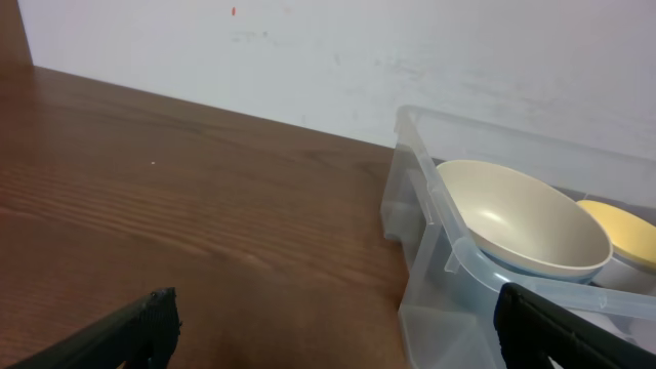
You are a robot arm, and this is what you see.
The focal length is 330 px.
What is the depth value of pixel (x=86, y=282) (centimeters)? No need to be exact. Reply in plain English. About 27 cm.
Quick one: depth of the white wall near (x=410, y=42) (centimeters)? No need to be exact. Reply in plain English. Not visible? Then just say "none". It's roughly 53 cm from the lens.
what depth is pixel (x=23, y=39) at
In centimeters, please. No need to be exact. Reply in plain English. That's 58 cm.
